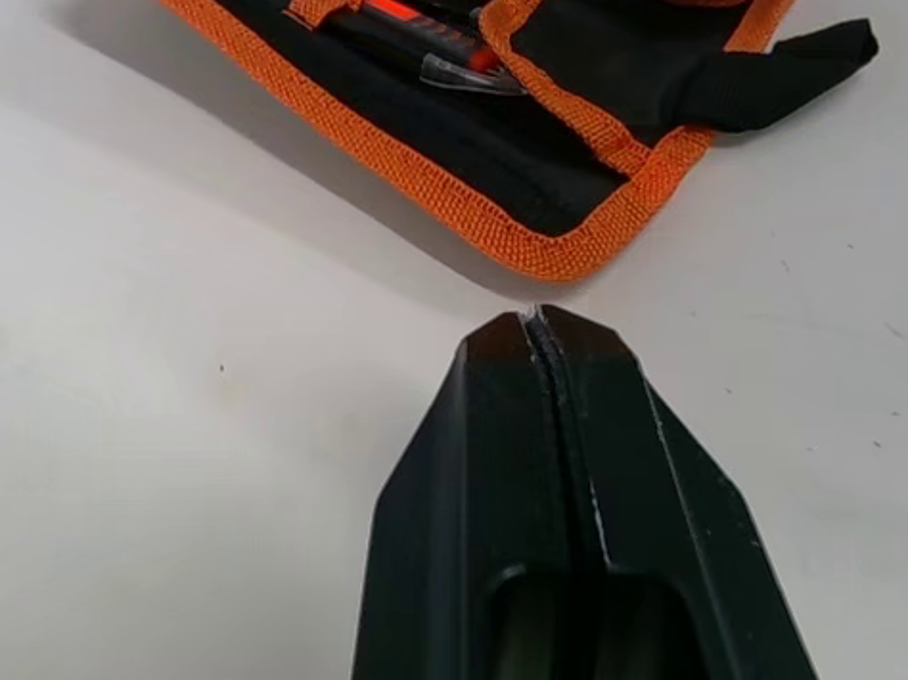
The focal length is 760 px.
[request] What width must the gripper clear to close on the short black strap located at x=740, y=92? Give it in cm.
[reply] 1.6 cm.
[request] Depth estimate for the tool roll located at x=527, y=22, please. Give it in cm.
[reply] 19.9 cm.
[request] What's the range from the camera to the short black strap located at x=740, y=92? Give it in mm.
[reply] 185 mm.
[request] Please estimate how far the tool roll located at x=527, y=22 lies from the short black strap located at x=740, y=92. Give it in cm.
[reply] 5.7 cm.
